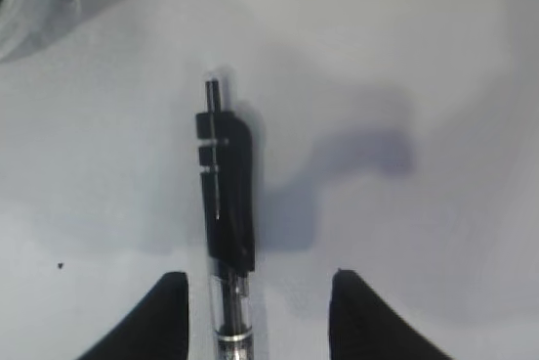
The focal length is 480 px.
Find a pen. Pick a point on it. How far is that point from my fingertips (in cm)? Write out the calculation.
Where the fingertips would meet: pixel (259, 305), depth ≈ 12.0 cm
Pen: pixel (225, 136), depth ≈ 13.9 cm
Forward = object depth − fingertip depth = 13.9 − 12.0 = 1.9 cm
Right of the fingertips ≈ -1.0 cm
Down from the fingertips ≈ -4.4 cm
Distance = √(forward² + right² + down²) = √(1.9² + (-1.0)² + (-4.4)²) = 4.9 cm
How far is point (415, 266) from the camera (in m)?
0.152
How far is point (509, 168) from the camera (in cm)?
14.8
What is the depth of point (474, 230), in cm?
15.0
